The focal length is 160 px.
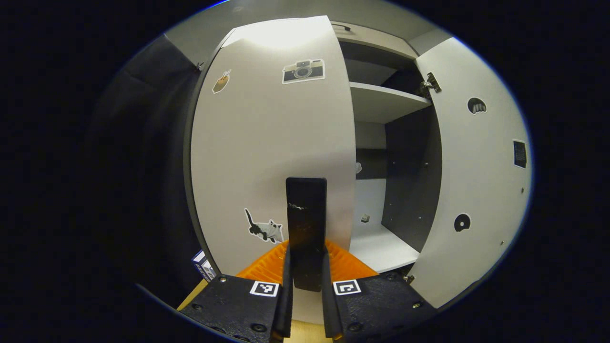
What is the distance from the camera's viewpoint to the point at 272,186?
0.515 feet

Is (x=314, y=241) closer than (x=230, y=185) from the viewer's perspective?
Yes

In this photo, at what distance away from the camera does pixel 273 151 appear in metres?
0.155

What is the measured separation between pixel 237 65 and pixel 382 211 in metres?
0.593

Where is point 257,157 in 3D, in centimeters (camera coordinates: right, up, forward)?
(-5.1, 2.0, 15.8)

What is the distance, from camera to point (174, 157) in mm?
487

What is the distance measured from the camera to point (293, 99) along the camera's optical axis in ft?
0.491

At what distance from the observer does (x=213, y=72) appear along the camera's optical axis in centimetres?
16.3

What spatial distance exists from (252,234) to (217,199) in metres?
0.069

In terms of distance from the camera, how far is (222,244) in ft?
0.582

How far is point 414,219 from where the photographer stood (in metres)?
0.298

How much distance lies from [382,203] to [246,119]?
49.3 cm

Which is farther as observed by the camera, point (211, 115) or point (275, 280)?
point (211, 115)

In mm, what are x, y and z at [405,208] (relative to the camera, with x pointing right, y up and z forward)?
(279, -109, 348)

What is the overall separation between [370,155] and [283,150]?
38.1cm

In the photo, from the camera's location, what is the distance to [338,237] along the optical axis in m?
0.148

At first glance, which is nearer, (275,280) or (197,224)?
(275,280)
